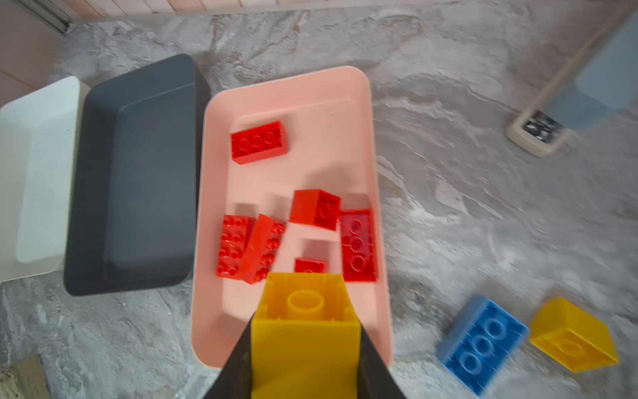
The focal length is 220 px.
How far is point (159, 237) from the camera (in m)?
0.291
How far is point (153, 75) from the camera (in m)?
0.312
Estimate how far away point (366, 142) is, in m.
0.244
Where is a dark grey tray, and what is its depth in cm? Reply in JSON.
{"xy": [136, 185], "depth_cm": 31.8}
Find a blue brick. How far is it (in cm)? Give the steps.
Pixel: (486, 334)
Opposite edges: (453, 374), (504, 310)
Size in pixels = √((504 - 453)² + (374 - 310)²) = 82 px
True size ≈ 6.3 cm
Depth = focal length · true size / size in pixels = 220 · 6.3 / 82 = 16.9 cm
